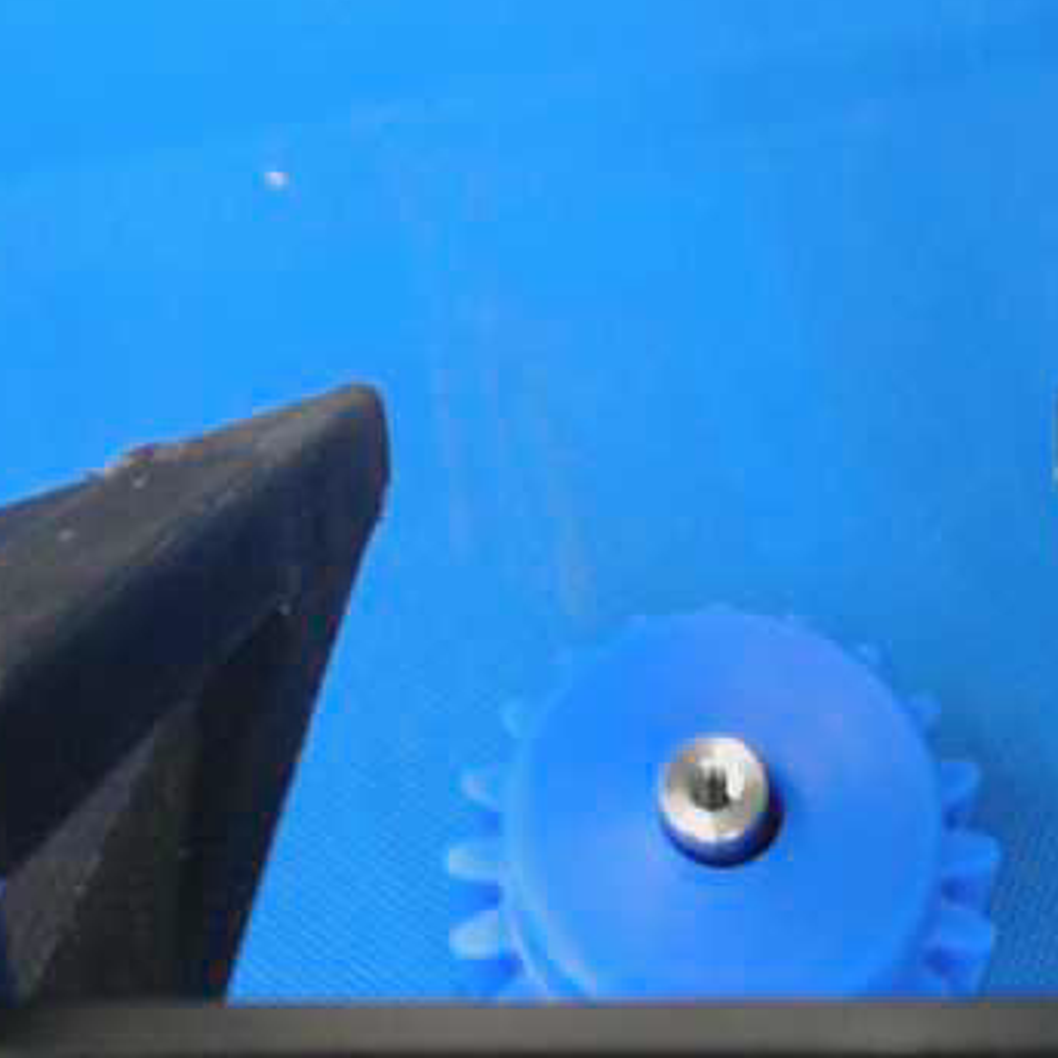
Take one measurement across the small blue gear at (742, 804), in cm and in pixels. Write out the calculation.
Actual span ≈ 5.5 cm
Endpoints: (474, 807), (972, 802)
Span in pixels = sqrt((972 - 474)^2 + (807 - 802)^2) = 498 px
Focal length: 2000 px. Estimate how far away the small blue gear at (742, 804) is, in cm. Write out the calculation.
Depth = focal length * actual span / span in pixels = 2000 * 5.5 / 498 = 22.1 cm
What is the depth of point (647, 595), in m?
0.277
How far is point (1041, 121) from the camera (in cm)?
32.9
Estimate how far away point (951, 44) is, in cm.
34.0
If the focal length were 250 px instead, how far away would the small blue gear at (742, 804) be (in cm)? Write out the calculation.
Depth = focal length * actual span / span in pixels = 250 * 5.5 / 498 = 2.8 cm
